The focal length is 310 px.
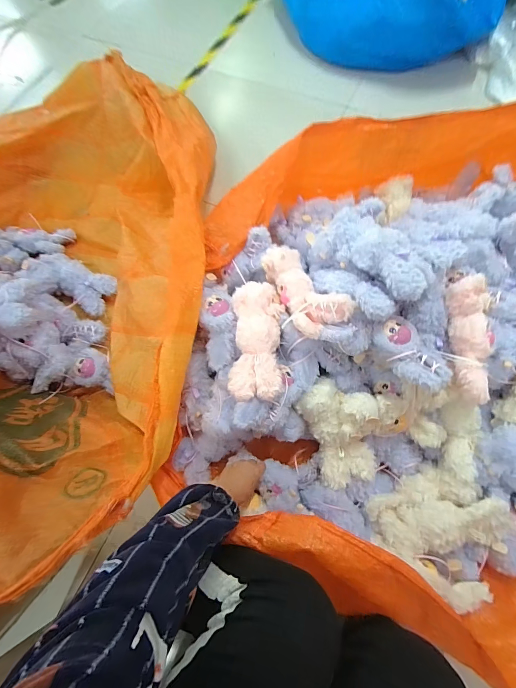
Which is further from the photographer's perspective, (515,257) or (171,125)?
(171,125)

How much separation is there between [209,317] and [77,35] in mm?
1732

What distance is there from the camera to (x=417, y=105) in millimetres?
1211

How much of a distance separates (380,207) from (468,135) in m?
0.310

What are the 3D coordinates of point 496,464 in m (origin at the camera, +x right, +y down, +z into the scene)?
(0.460, 0.232, 0.597)

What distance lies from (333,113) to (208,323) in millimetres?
1023

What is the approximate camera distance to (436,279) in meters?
0.585

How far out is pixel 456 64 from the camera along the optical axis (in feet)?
3.697

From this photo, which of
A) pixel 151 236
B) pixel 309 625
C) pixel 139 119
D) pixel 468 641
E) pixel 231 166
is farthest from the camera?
pixel 231 166

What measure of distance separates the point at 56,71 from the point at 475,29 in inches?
64.72

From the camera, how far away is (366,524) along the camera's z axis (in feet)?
2.078

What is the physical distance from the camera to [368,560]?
45.4cm

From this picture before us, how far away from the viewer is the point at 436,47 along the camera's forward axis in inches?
41.80

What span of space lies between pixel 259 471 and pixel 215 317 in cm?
31.6

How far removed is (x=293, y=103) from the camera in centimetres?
122.3

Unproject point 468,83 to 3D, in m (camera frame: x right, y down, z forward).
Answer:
(0.778, -0.965, 1.145)

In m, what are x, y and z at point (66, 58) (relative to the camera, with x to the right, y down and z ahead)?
(-0.867, -1.295, 1.401)

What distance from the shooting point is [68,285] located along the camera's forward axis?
85.0cm

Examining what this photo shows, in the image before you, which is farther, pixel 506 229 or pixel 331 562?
pixel 506 229

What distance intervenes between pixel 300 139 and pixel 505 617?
1.054 meters

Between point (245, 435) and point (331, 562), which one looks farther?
point (245, 435)

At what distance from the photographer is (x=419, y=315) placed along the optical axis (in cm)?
60.6

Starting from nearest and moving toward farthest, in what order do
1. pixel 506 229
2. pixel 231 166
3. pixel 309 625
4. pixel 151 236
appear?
pixel 309 625
pixel 506 229
pixel 151 236
pixel 231 166
